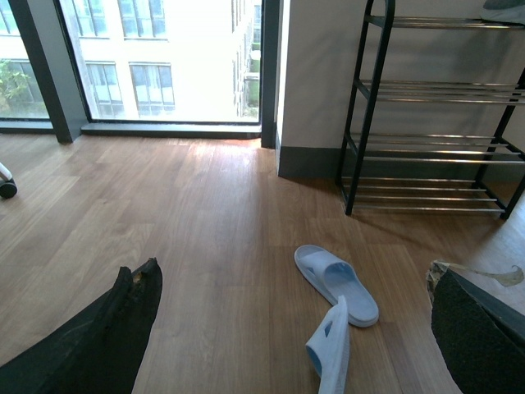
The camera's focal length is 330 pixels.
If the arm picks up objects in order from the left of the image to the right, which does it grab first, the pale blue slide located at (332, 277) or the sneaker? the pale blue slide
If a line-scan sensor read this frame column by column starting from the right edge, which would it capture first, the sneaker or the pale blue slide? the sneaker
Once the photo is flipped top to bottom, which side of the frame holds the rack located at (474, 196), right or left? right
